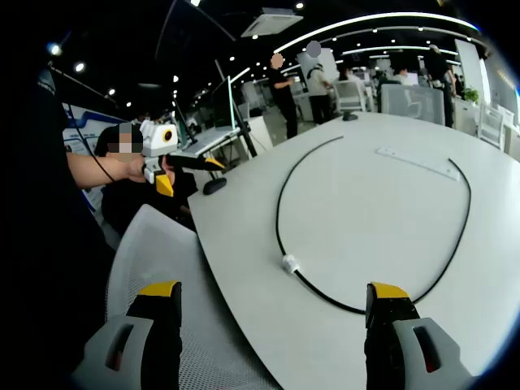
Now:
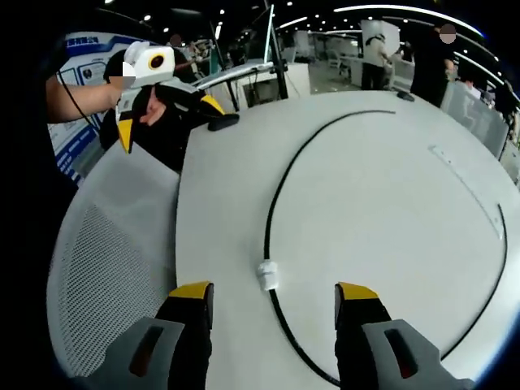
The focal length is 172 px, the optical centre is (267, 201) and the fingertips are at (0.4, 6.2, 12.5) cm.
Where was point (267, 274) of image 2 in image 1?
[289, 262]
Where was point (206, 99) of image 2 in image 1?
[209, 160]
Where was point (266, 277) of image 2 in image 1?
[289, 265]
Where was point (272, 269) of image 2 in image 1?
[291, 258]
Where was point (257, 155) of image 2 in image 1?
[251, 203]
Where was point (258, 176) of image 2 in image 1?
[257, 215]
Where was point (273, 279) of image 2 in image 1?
[293, 264]
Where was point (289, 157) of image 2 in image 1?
[275, 197]
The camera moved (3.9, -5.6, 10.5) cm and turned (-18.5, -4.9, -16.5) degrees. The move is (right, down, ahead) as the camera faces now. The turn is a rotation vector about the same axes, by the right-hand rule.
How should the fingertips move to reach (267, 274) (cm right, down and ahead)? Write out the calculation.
Same point in image 1: (289, 262)
Lens distortion: small
Corrected for the turn = (289, 262) rotated by (18.5, 4.9, 16.5) degrees = (293, 211)
Parallax in y = 211 - 274 = -63 px
Pixels from centre = 211 - 201 = 10 px
Depth = (focal length * move down - pixels from centre * move ahead) / parallax = (172 * (-5.6) - 10 * 10.5) / (-63) = (-963.2 - 105) / (-63) = -1068.2 / (-63) = 17.0 cm
Right of the camera ≈ 0.0 cm
Down from the camera ≈ 7.6 cm
From the fingertips = (right, down, depth) - fingertips = (0.0, 7.6, 17.0) - (0.4, 6.2, 12.5) = (-0.4, 1.4, 4.5) cm
If I closed now, would that point be between the fingertips? no
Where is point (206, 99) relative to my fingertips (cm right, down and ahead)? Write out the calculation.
Same point in image 1: (209, 160)
Lens distortion: too large to triangulate
Estimated depth ≈ 21.8 cm
Right of the camera ≈ -9.3 cm
Down from the camera ≈ -15.7 cm
From the fingertips = (right, down, depth) - fingertips = (-9.3, -15.7, 21.8) - (0.4, 6.2, 12.5) = (-9.7, -21.9, 9.3) cm
If I closed now, would that point be between the fingertips? no
